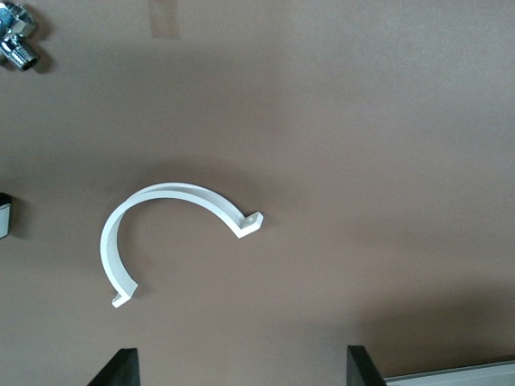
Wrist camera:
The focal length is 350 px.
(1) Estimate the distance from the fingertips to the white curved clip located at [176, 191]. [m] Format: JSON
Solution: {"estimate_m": 0.208}
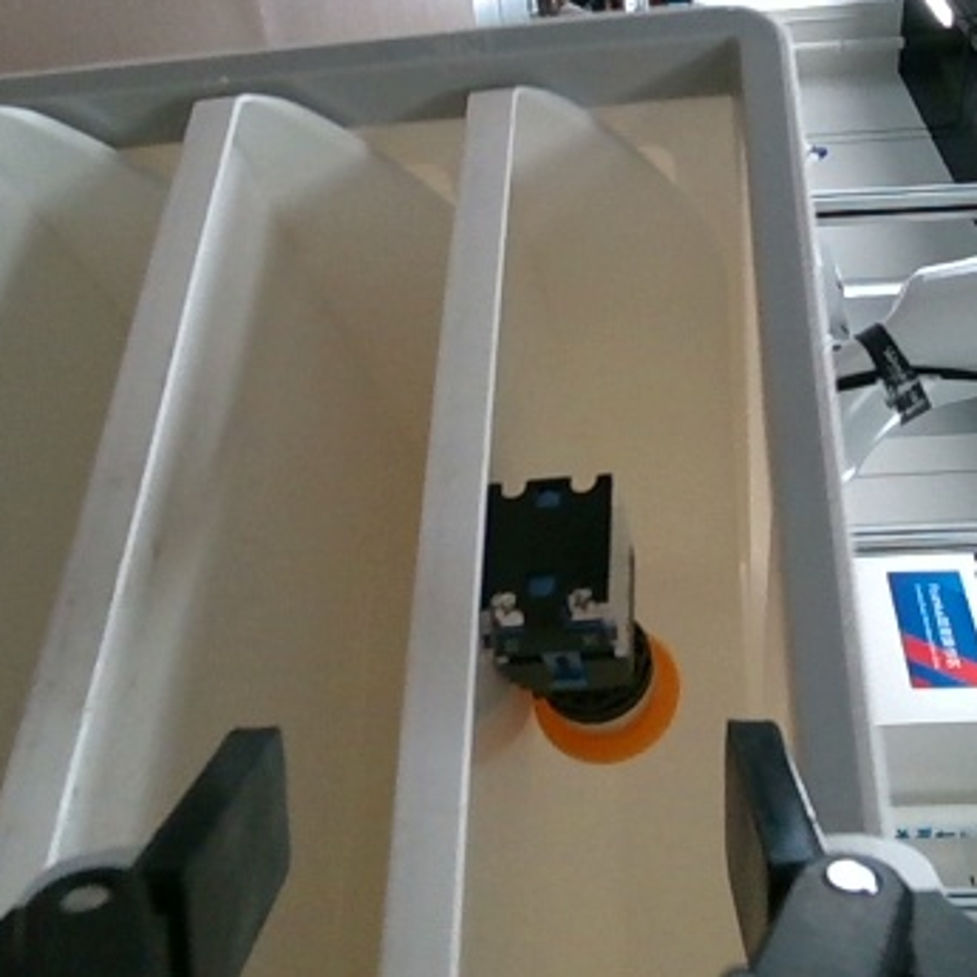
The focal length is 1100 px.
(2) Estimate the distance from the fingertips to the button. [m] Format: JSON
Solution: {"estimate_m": 0.061}
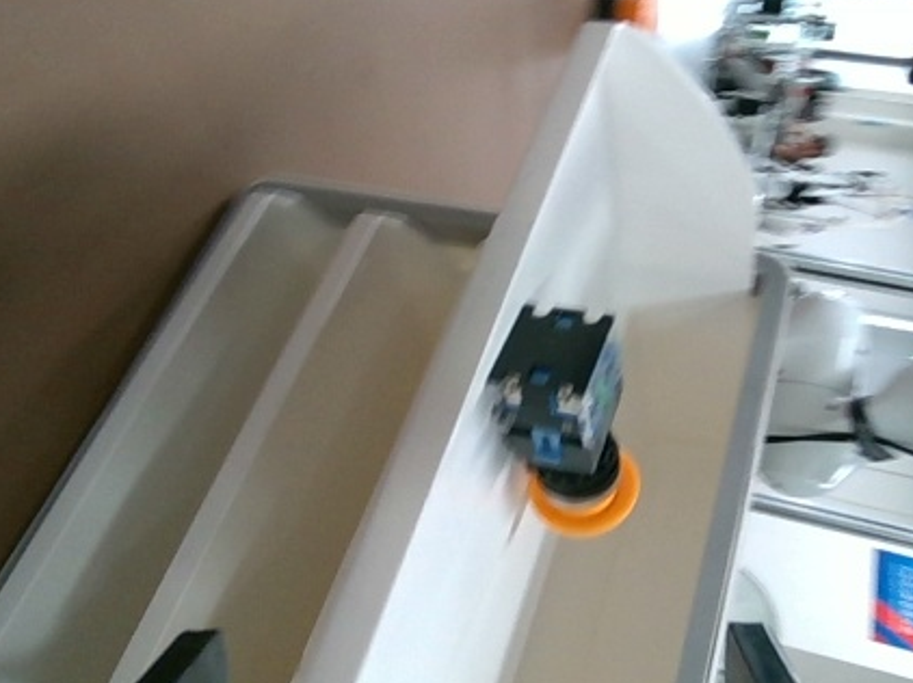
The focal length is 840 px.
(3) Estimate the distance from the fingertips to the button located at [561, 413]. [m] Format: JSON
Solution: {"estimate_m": 0.112}
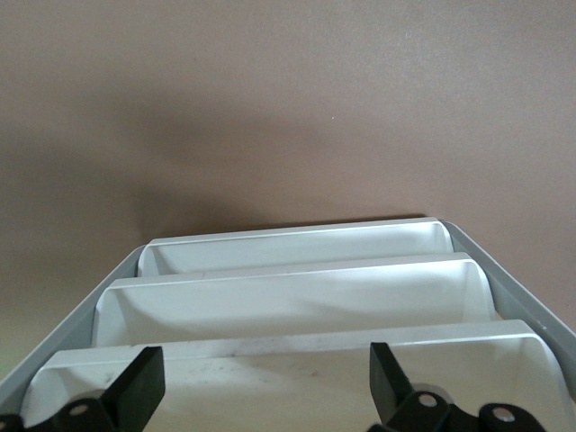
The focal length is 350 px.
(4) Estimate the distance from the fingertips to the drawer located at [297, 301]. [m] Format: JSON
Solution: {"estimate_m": 0.081}
